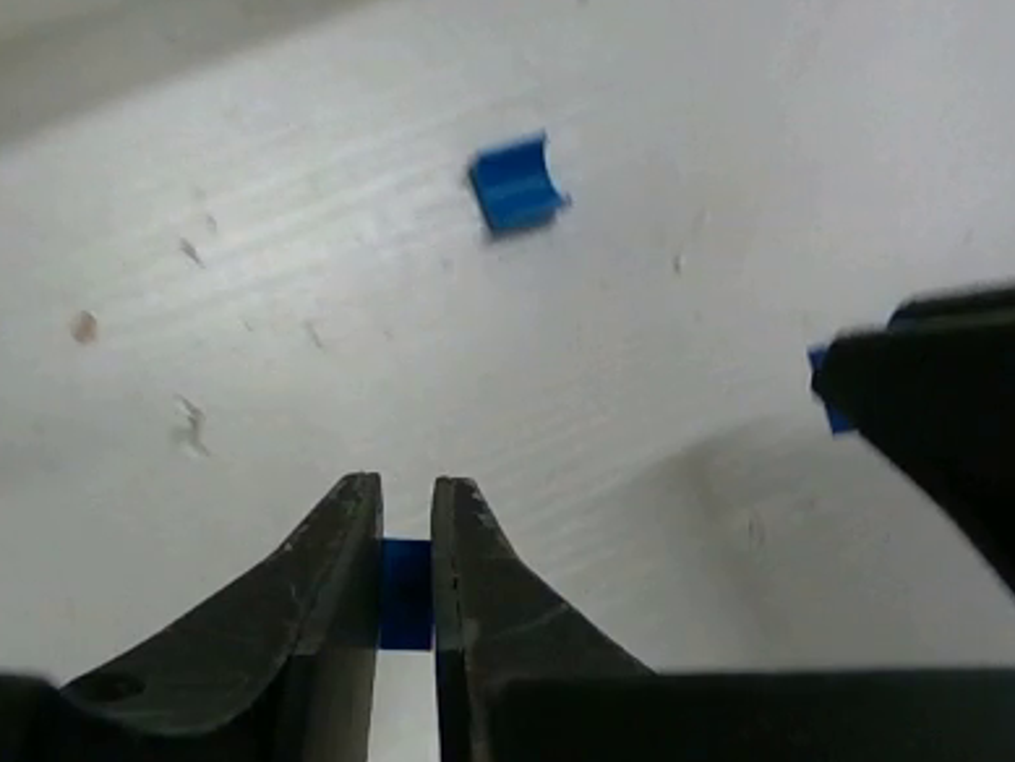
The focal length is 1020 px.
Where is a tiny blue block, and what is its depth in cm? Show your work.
Position in the image: (517, 197)
Opposite edges: (504, 147), (532, 228)
Size in the image = sqrt((532 - 504)^2 + (228 - 147)^2) = 86 px
Actual size ≈ 1.8 cm
Distance from the camera = focal length * actual size / size in the image = 1020 * 1.8 / 86 = 21.3 cm
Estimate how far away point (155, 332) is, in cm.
19.5
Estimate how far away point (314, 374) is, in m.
0.202
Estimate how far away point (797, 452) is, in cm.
22.8
